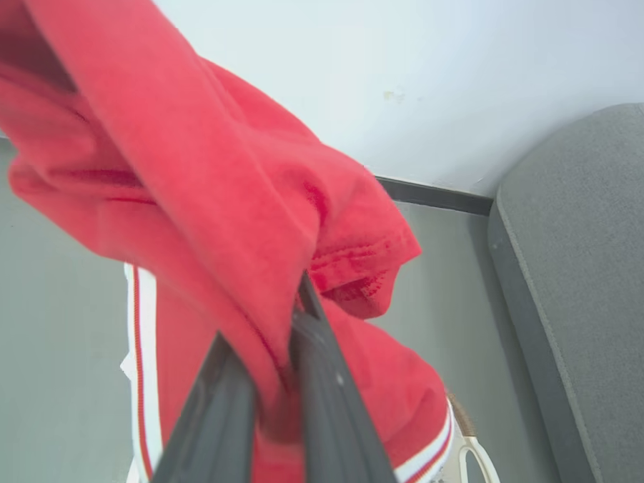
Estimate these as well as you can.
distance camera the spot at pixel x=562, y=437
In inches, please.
Roughly 16.5in.
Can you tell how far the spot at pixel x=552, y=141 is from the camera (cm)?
53.0cm or so.
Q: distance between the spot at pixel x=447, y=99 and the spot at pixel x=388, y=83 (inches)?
Best guess: 3.8in.
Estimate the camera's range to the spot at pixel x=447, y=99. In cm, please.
Depth: 53.9cm.
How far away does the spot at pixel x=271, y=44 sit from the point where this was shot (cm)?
45.1cm.
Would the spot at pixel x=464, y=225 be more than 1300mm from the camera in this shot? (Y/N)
N
